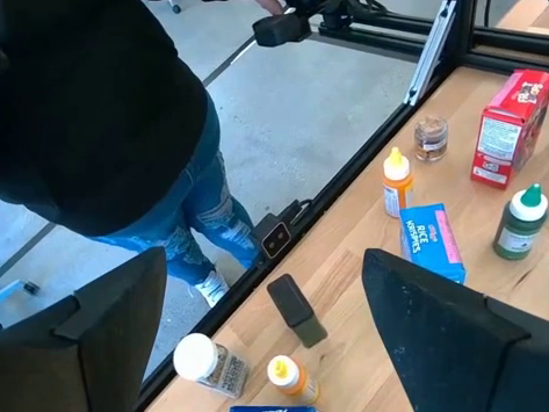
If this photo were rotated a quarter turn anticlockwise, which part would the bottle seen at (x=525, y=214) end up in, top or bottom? top
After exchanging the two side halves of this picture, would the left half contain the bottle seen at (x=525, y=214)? yes
